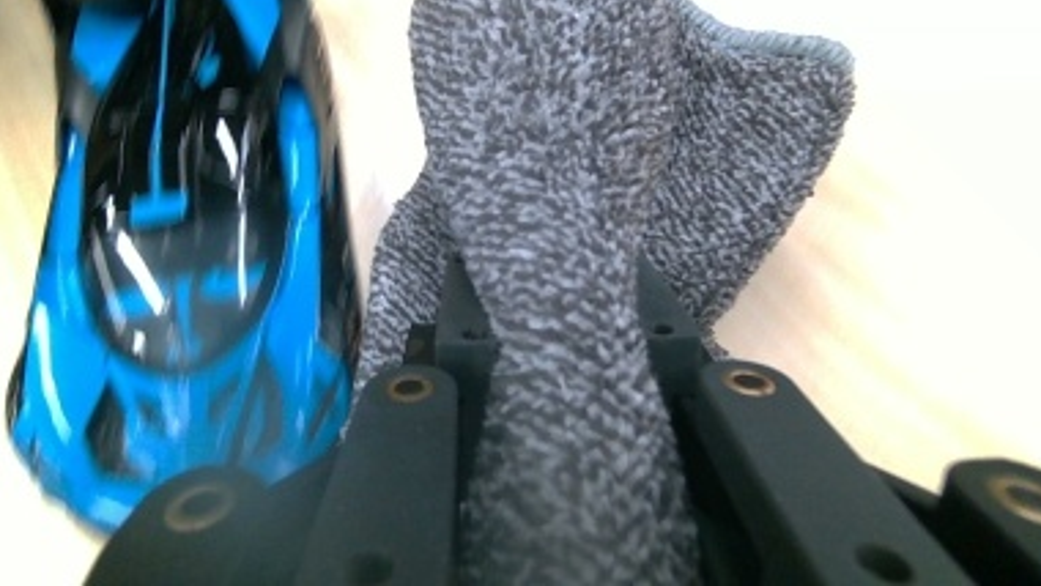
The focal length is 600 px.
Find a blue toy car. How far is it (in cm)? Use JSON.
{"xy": [182, 373], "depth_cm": 11.6}
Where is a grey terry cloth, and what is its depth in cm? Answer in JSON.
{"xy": [634, 124], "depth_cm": 8.0}
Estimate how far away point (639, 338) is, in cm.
7.0
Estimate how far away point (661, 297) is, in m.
0.08
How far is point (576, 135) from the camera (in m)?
0.08
